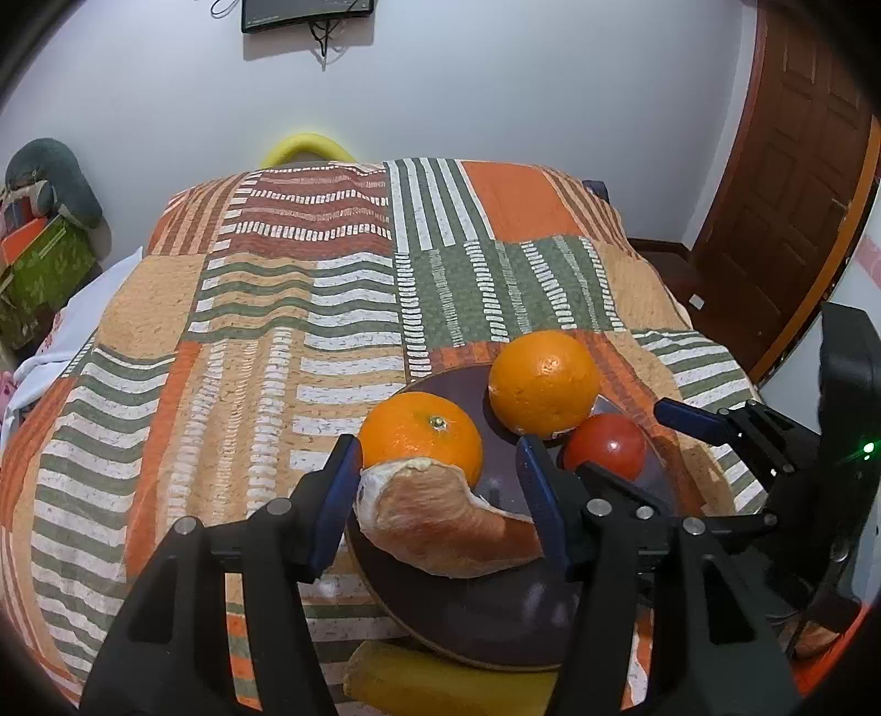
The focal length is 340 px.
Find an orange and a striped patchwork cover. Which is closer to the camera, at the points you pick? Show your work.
Orange: pixel (543, 376), depth ≈ 17.4 cm
Striped patchwork cover: pixel (286, 299), depth ≈ 25.6 cm
Depths: 17.4 < 25.6
Answer: orange
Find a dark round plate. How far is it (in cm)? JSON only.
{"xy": [509, 620], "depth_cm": 12.0}
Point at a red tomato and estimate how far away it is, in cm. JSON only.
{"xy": [610, 441], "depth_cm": 16.4}
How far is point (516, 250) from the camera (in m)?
0.336
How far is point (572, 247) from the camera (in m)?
0.330
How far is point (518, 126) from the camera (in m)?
1.026
